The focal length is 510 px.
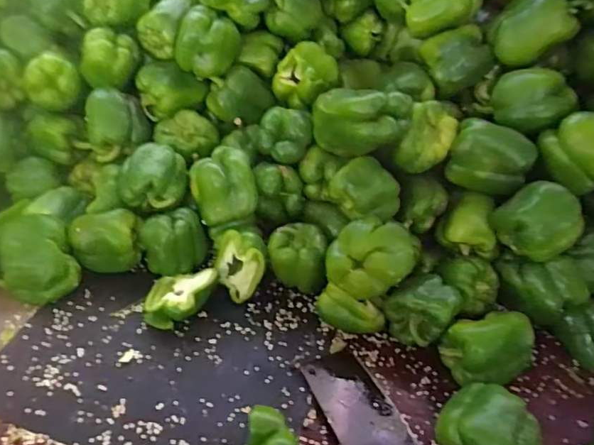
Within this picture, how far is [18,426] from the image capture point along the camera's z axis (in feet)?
1.815

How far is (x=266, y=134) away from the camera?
74.8 centimetres

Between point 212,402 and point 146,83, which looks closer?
point 212,402

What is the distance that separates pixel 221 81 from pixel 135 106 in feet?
0.472

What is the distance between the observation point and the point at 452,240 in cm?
73.3

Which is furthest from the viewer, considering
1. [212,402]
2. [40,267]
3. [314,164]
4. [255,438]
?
[314,164]

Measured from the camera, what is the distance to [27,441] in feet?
1.783

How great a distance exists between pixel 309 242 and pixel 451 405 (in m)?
0.270

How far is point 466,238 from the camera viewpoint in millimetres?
727

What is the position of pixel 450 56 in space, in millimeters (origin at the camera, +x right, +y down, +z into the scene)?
(221, -243, 774)

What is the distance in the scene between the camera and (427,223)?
29.47 inches

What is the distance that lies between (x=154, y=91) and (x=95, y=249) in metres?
0.278

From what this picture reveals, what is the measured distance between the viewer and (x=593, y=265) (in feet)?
2.486

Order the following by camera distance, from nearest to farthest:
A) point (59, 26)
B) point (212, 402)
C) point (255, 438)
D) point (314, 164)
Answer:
1. point (255, 438)
2. point (212, 402)
3. point (314, 164)
4. point (59, 26)

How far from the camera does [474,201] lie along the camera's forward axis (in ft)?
2.447

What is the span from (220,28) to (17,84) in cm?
36.2

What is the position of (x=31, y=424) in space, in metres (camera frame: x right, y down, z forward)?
(-0.308, 0.235, 0.557)

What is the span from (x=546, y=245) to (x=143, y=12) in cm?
69.1

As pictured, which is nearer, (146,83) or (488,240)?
(488,240)

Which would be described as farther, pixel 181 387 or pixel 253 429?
pixel 181 387

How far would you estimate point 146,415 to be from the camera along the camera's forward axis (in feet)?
1.894

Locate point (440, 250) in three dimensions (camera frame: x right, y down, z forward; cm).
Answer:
(21.3, 4.2, 78.3)

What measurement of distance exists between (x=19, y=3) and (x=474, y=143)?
2.487ft
